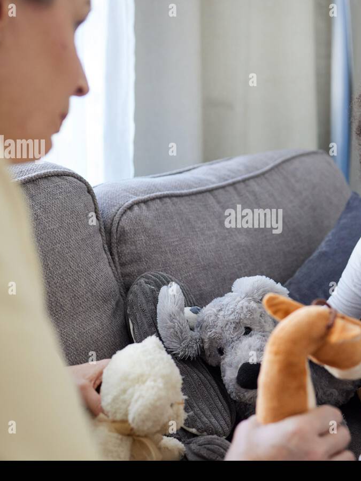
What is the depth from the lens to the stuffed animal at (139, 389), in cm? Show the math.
Edge pixels: (151, 335), (150, 460)
Physical size across the line of sight: about 16.1 cm
Size in pixels = sqrt((151 - 150)^2 + (460 - 335)^2) = 125 px
Focal length: about 600 px
Distance from the camera = focal length * physical size / size in pixels = 600 * 16.1 / 125 = 77.3 cm
